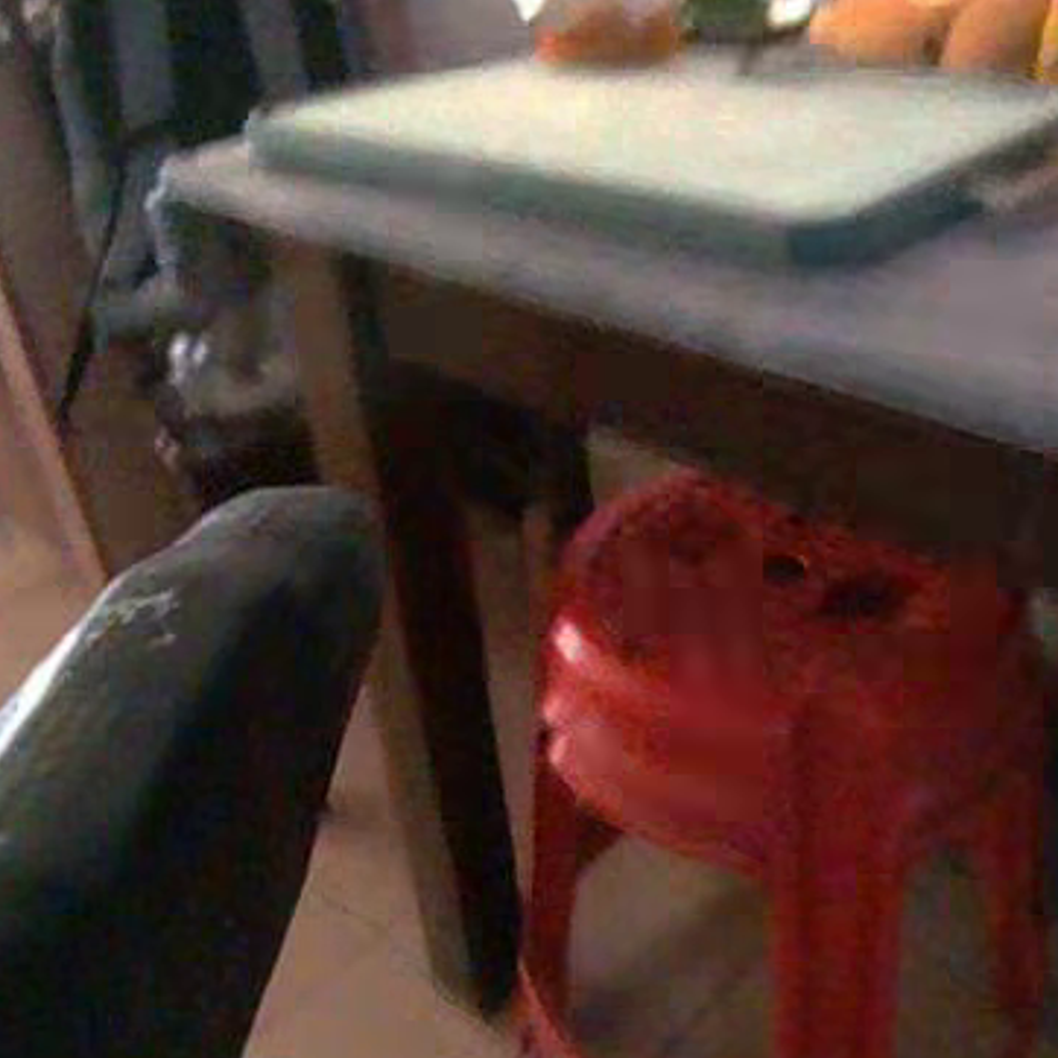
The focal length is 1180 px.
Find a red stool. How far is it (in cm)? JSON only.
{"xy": [790, 705], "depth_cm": 60.1}
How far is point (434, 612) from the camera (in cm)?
75.7
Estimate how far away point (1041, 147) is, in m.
0.57
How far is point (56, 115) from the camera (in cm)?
115.3
